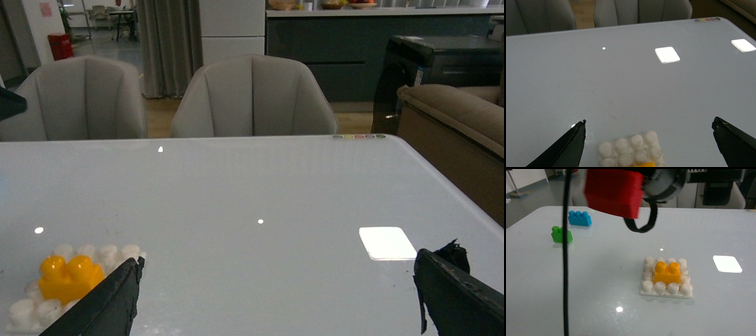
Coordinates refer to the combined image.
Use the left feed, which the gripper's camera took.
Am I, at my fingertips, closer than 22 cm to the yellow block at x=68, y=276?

Nope.

